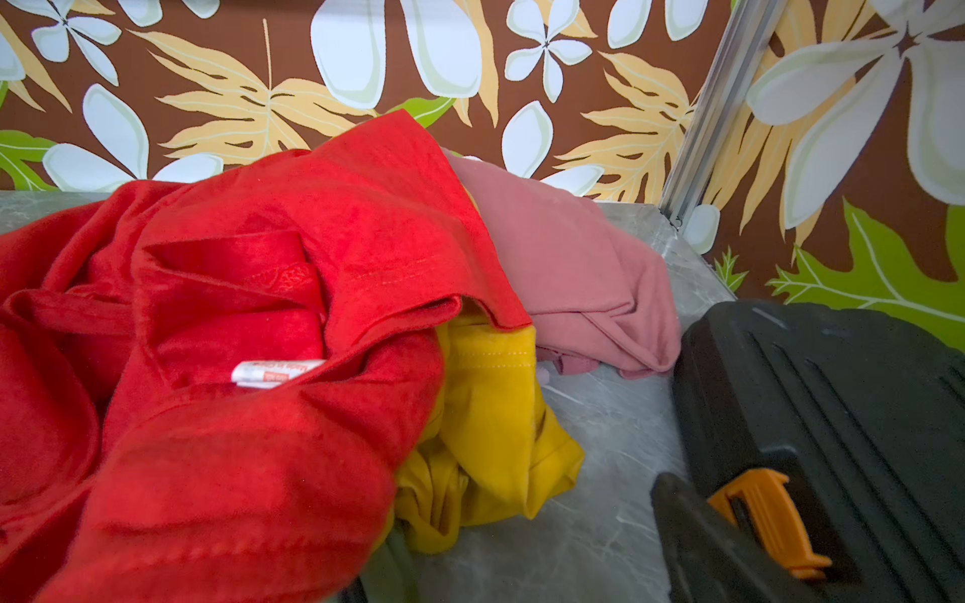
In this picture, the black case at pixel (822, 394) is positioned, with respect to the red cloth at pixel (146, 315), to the right.
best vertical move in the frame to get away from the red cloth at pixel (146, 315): down
